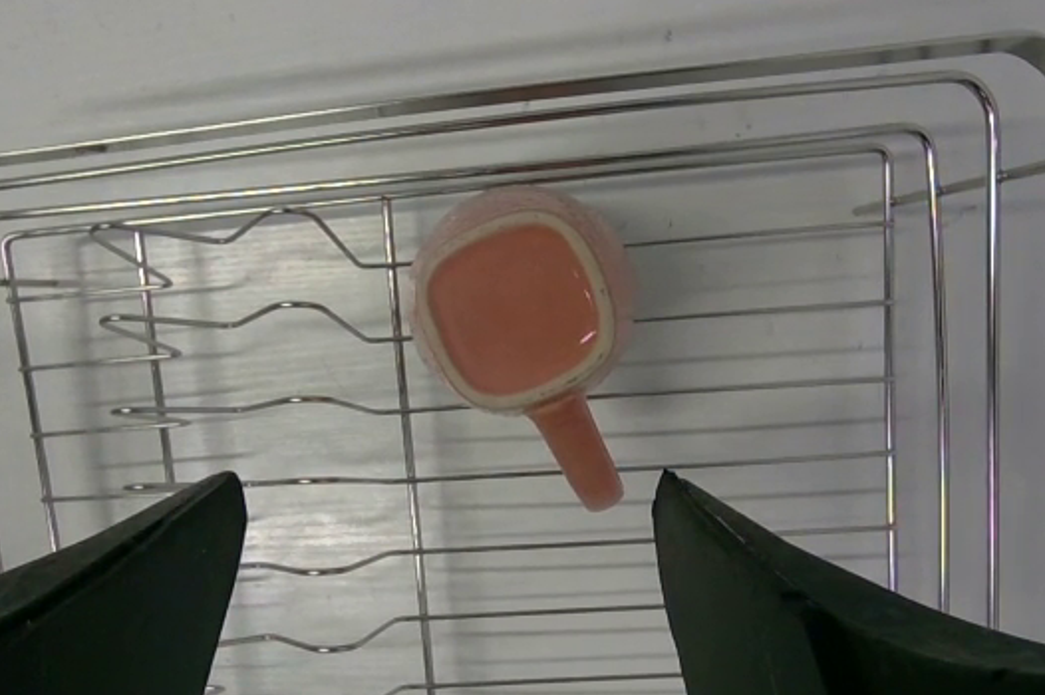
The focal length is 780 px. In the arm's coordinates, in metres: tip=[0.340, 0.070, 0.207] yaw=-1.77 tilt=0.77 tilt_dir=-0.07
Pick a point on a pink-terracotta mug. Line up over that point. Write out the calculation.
Pink-terracotta mug: pixel (521, 277)
Where the gripper would land: (522, 386)
Offset right in the picture ≈ 0.009 m
Offset up in the picture ≈ 0.043 m
Picture right, in the arm's axes = (cos(yaw), sin(yaw)) = (cos(-1.77), sin(-1.77)) = (-0.198, -0.980)
Picture up, in the arm's axes = (-sin(yaw), cos(yaw)) = (0.980, -0.198)
Move = offset right × picture right + offset up × picture up = 0.009 × (-0.198, -0.980) + 0.043 × (0.980, -0.198) = (0.040, -0.017) m
Target = tip + move = (0.340, 0.070) + (0.040, -0.017) = (0.380, 0.053) m
Length of the move = √(0.040² + (-0.017)²) = 0.043 m
Lined up already (within 0.02 m)? 0.043 ≥ 0.02, so no
